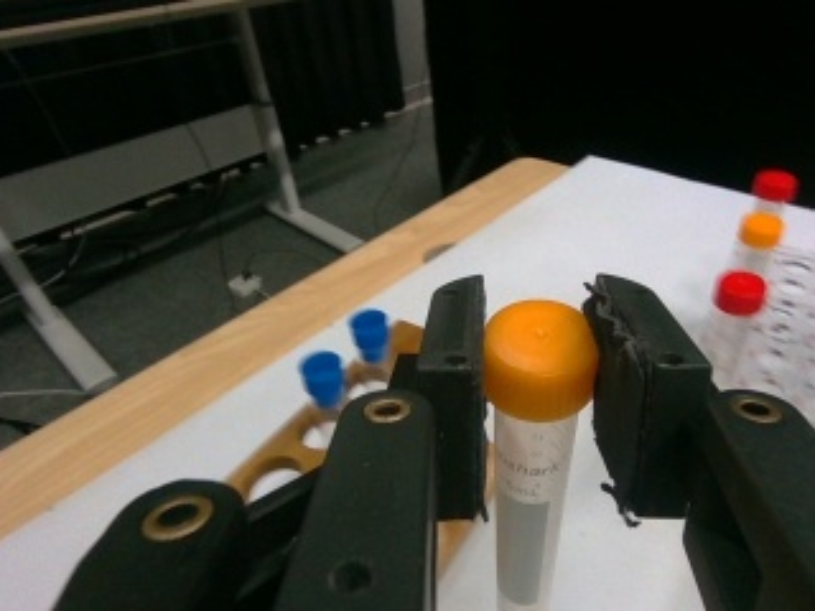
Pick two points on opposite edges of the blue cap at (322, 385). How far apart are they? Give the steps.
True size ~ 2.1 cm
Endpoints: (322, 352), (322, 406)
Size in pixels = 406 - 352 = 54 px
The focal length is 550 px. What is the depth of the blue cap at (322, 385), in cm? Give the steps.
Depth = focal length * true size / size in pixels = 550 * 2.1 / 54 = 21.4 cm
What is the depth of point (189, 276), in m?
1.609
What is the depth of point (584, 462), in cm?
31.9
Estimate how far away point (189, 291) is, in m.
1.553
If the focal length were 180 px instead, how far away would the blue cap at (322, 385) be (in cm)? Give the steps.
Depth = focal length * true size / size in pixels = 180 * 2.1 / 54 = 7.0 cm
